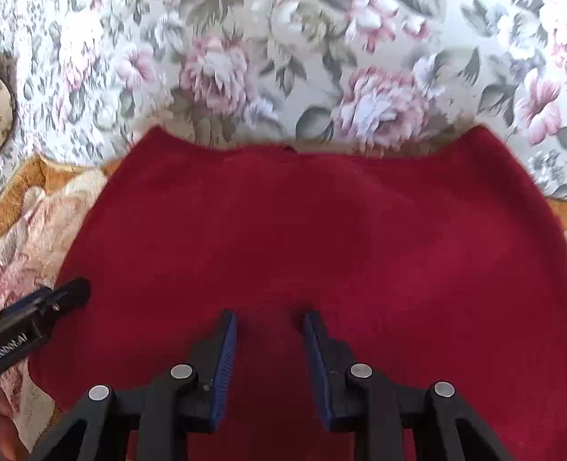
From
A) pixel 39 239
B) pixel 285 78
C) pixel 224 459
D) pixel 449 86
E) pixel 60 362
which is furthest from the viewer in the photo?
pixel 39 239

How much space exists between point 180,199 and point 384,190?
0.144m

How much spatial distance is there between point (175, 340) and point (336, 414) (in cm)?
10.2

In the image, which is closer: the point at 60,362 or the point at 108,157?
the point at 60,362

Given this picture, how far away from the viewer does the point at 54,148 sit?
36.1 cm

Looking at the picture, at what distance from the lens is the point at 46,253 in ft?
0.793

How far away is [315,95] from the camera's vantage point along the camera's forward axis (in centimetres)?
21.7

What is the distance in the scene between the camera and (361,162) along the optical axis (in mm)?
198

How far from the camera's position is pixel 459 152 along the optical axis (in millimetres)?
182

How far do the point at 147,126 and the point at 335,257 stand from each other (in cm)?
27.3

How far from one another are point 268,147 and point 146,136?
0.368 feet

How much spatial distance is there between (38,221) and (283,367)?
400 mm

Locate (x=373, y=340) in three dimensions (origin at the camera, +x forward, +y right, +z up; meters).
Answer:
(0.118, 0.043, -0.051)

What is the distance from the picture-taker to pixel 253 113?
244mm

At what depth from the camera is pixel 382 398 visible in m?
0.062

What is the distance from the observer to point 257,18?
0.622 ft

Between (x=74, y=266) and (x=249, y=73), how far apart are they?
0.219 m

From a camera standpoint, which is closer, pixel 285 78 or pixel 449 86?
pixel 449 86

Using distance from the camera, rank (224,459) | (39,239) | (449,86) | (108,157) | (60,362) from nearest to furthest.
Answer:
1. (224,459)
2. (60,362)
3. (449,86)
4. (39,239)
5. (108,157)

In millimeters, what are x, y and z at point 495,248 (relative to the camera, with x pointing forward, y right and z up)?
(134, 130, -8)

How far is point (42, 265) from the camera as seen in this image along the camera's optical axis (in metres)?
0.229

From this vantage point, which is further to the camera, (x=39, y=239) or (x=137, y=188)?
(x=39, y=239)

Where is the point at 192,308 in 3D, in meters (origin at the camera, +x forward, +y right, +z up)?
(0.143, -0.050, -0.043)
